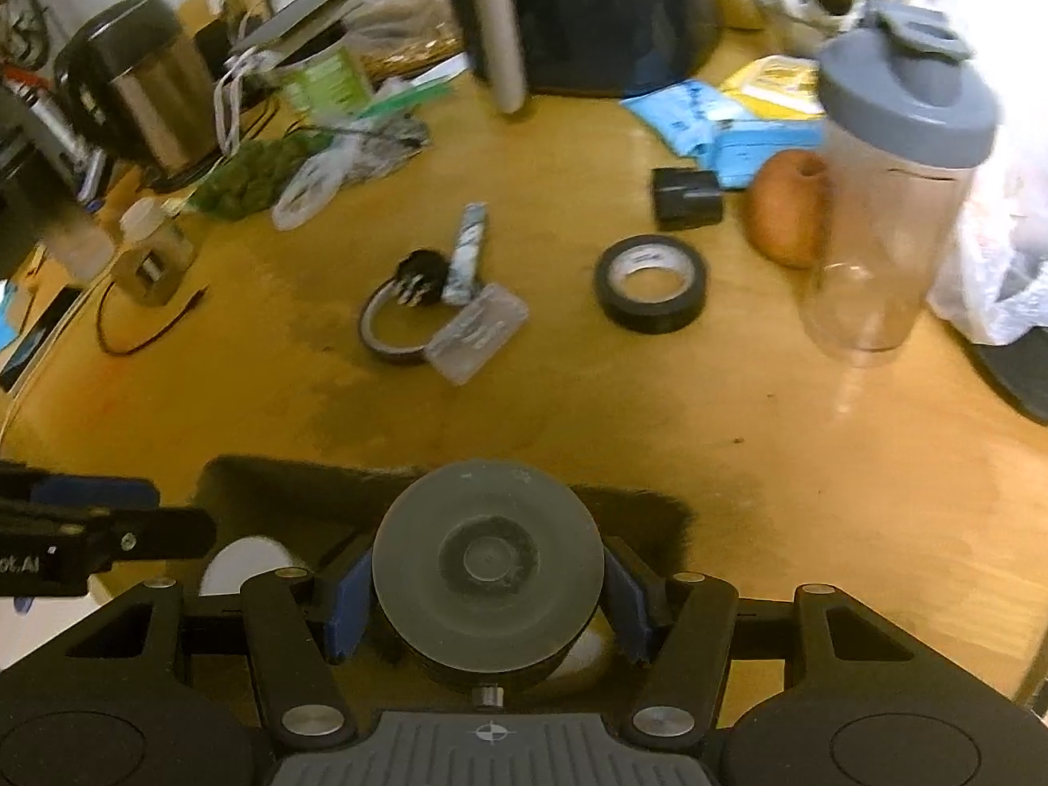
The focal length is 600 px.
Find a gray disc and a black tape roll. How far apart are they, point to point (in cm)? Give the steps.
Gray disc: pixel (487, 556), depth ~ 12.2 cm
Black tape roll: pixel (677, 311), depth ~ 33.7 cm
Offset in the image plane ~ 14.1 cm
Depth offset = 33.7 - 12.2 = 21.5 cm
Total distance = sqrt(offset in the image plane**2 + depth offset**2) = sqrt(14.1**2 + 21.5**2) = 25.7 cm
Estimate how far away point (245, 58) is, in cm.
49.2
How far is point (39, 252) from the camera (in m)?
0.725
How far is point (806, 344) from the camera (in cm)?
32.0
